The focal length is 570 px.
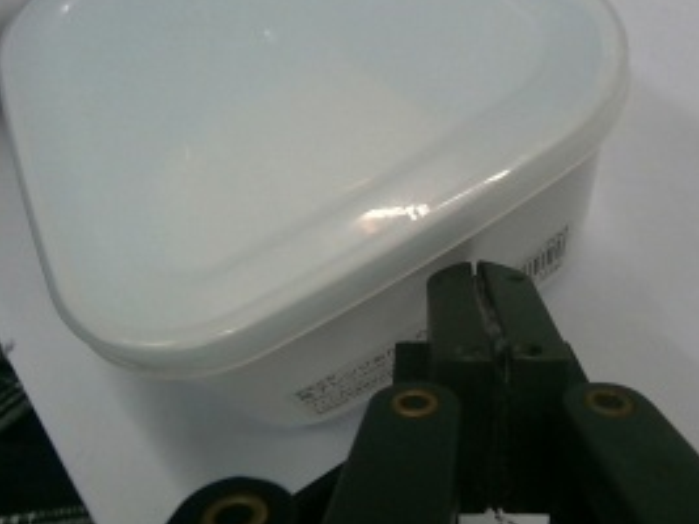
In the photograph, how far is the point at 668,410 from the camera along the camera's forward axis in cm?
12.4

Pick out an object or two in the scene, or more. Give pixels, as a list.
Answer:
- container [291,161]

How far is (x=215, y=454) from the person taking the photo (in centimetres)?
15.2

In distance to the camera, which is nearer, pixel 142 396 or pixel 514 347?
pixel 514 347

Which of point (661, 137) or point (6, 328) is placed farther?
point (6, 328)

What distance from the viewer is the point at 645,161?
0.519 feet

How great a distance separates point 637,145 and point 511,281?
0.097 meters

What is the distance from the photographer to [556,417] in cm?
6.9

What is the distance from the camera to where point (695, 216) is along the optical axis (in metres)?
0.146

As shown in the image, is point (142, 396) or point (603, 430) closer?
point (603, 430)

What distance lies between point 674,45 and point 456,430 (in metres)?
0.173

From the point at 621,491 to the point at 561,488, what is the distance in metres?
0.018

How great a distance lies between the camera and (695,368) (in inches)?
5.01

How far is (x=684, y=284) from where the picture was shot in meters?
0.138

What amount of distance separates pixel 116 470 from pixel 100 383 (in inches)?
1.05

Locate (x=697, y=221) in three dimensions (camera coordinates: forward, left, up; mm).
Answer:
(145, -95, 11)

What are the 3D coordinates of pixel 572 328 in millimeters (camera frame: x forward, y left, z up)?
(141, -58, -17)

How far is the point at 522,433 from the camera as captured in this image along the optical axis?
0.072 metres
